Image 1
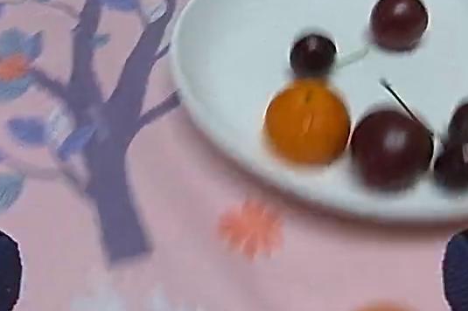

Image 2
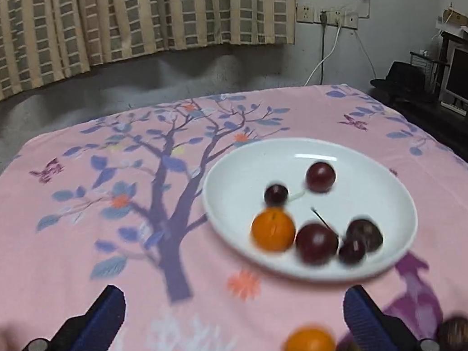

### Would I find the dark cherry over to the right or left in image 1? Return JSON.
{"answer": "right"}

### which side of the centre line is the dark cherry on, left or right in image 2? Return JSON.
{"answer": "right"}

